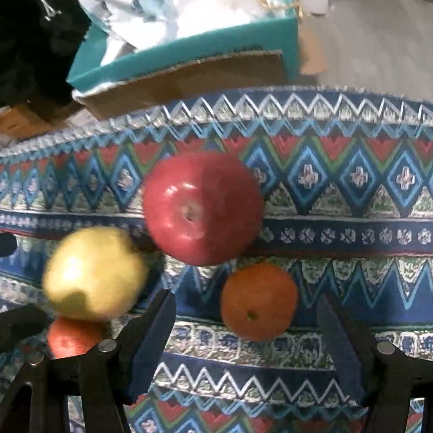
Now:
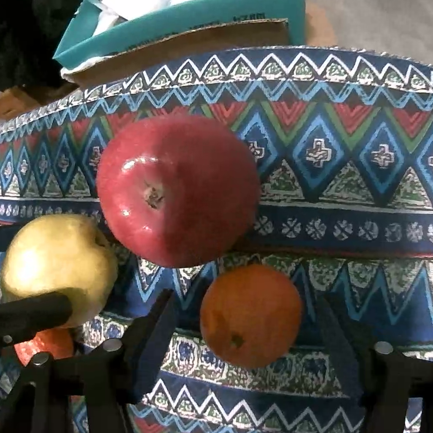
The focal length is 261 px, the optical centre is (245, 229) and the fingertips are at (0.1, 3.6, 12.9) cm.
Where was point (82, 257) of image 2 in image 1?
[121, 262]
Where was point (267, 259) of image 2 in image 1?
[269, 260]
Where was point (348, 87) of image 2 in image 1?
[331, 122]
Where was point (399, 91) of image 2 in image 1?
[373, 123]
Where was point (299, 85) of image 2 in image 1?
[292, 122]
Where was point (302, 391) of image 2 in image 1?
[301, 365]
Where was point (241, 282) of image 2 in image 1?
[250, 278]
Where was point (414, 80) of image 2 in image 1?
[386, 112]
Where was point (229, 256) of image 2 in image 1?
[240, 258]
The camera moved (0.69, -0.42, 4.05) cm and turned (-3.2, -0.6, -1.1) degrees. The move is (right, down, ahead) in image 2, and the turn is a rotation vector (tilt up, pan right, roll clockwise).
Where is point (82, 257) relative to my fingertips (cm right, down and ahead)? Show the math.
Same point in image 1: (121, 262)
Lens distortion: too large to triangulate
Depth ≈ 11.2 cm
Right of the camera ≈ -8.2 cm
Down from the camera ≈ 1.4 cm
Offset = (right, down, depth) − fingertips = (-8.2, 1.4, 11.2) − (0.1, 3.6, 12.9) = (-8.3, -2.2, -1.7) cm
Is that point where the fingertips would close? no
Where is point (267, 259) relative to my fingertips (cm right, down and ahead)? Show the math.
Same point in image 1: (269, 260)
Lens distortion: small
With the camera's turn undone = (269, 260) rotated by (3.2, 0.6, 1.1) degrees = (271, 246)
Shift in y = 246 − 259 = -13 px
Pixels from centre = 246 − 229 = 17 px
Depth = (focal length × move down − pixels from centre × move ahead) ÷ shift = (261 × (-0.42) − 17 × 4.05) ÷ (-13) = (-109.62 − 68.85) ÷ (-13) = -178.47 ÷ (-13) = 13.7 cm
Right of the camera = (x − centre x) × depth ÷ focal length = (267 − 245) × 13.7 ÷ 261 = 1.2 cm
Down from the camera = (y − centre y) × depth ÷ focal length = (259 − 229) × 13.7 ÷ 261 = 1.6 cm
Offset = (right, down, depth) − fingertips = (1.2, 1.6, 13.7) − (0.1, 3.6, 12.9) = (1.1, -2.0, 0.8) cm
Is that point where the fingertips would close? maybe
